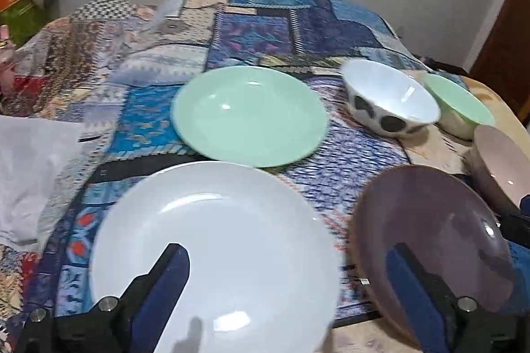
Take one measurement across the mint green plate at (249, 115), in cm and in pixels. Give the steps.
Physical size ≈ 18.0 cm
Opposite edges: (172, 101), (327, 130)
Size in the image = √((327 - 172)² + (130 - 101)²) = 158 px
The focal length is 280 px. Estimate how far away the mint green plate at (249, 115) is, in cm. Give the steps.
Depth = focal length × physical size / size in the image = 280 × 18.0 / 158 = 31.9 cm
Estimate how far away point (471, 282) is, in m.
0.204
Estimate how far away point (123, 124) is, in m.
0.340
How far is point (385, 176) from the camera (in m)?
0.256
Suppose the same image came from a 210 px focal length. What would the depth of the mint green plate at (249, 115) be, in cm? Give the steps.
Depth = focal length × physical size / size in the image = 210 × 18.0 / 158 = 23.9 cm
